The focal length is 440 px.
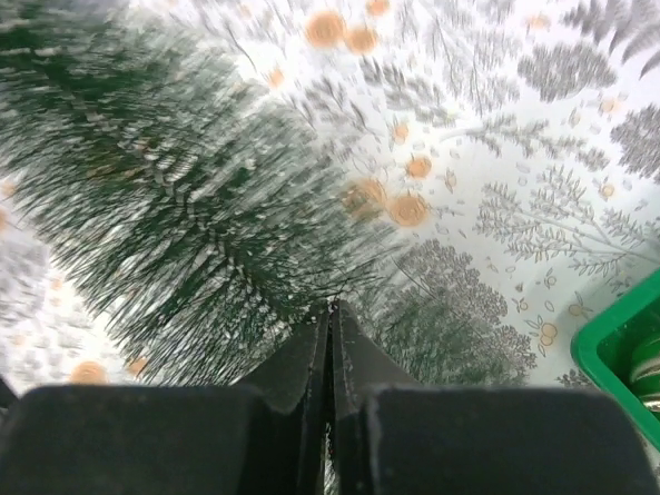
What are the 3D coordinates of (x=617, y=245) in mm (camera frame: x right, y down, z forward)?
(215, -2, 321)

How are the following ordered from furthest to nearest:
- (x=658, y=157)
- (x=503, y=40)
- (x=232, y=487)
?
(x=503, y=40) > (x=658, y=157) > (x=232, y=487)

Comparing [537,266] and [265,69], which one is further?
[265,69]

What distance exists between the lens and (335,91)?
1.342ft

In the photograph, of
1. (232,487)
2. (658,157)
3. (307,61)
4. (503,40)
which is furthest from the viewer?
(307,61)

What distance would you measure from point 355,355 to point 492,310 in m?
0.267

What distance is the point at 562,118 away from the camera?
0.353 meters

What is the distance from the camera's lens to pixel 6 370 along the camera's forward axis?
42.4 centimetres

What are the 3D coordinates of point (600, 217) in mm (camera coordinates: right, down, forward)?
(206, -23, 328)

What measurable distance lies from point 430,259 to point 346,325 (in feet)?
0.819

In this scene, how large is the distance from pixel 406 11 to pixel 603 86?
18.6 centimetres

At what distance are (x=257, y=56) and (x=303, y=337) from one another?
0.402 metres

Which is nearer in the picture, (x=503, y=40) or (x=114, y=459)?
(x=114, y=459)

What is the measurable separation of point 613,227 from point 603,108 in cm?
10.0

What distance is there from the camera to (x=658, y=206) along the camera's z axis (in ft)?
1.052

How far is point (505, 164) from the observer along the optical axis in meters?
0.355

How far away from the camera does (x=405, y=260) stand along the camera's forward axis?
35.6cm

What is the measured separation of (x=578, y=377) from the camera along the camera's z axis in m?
0.306

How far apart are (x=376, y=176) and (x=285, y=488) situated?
13.50 inches

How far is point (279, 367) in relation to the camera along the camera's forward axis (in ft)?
0.286

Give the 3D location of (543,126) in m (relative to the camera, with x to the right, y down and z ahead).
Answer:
(0.175, -0.099, 0.355)

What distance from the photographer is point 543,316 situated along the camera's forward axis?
1.055 ft

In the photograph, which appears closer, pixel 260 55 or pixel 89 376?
pixel 89 376
